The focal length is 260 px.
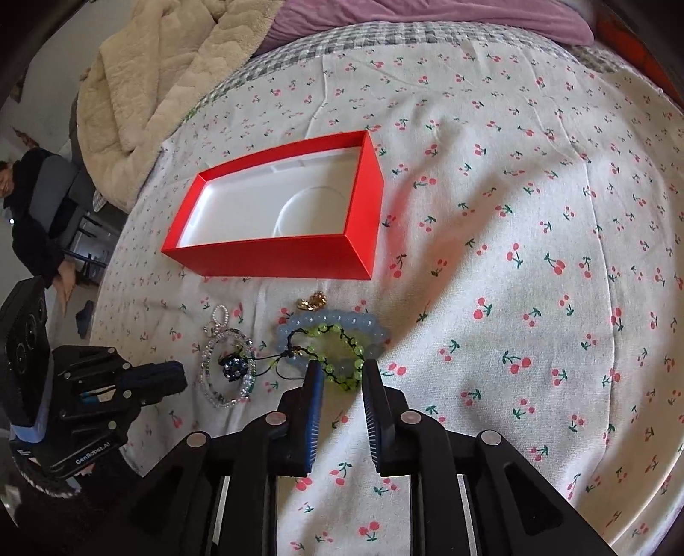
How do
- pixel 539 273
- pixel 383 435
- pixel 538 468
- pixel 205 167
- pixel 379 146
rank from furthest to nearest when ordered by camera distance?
pixel 205 167
pixel 379 146
pixel 539 273
pixel 538 468
pixel 383 435

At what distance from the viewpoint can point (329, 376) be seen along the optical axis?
6.50 inches

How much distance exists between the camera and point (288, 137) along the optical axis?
26.2cm

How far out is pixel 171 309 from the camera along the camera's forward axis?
0.24 meters

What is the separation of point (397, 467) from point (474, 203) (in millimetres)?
178

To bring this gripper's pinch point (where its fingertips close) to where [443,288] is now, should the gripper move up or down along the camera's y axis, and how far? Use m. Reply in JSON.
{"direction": "up", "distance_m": 0.044}

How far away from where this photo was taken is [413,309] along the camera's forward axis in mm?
157

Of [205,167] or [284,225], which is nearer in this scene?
[284,225]

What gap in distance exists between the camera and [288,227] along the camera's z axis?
17.7 centimetres

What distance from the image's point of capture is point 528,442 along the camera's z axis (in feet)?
0.35

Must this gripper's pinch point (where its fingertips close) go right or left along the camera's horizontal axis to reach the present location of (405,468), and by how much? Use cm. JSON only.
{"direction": "right", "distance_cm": 1.7}

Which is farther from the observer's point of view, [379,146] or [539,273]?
[379,146]

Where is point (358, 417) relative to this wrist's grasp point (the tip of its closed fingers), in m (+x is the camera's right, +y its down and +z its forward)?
(0.008, 0.029, 0.010)

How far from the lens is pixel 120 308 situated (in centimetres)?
30.6

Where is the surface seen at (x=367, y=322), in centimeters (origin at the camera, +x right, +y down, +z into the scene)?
(1.6, 1.4, 17.0)

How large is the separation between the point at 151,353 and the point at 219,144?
0.29 m

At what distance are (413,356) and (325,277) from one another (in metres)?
0.08

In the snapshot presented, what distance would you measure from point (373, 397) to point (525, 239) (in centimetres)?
14.5

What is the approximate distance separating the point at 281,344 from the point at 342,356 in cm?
5.0

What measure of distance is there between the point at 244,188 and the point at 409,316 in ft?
0.57

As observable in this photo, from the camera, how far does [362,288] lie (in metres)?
0.18

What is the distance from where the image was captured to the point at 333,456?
138 millimetres

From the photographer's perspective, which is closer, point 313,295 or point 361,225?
point 361,225

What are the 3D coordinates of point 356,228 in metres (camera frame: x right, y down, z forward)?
(0.007, -0.041, 0.144)

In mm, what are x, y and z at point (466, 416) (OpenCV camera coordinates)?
(72, 67, 131)

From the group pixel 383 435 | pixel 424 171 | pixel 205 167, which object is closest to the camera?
pixel 383 435

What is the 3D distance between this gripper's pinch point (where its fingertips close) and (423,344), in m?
0.05
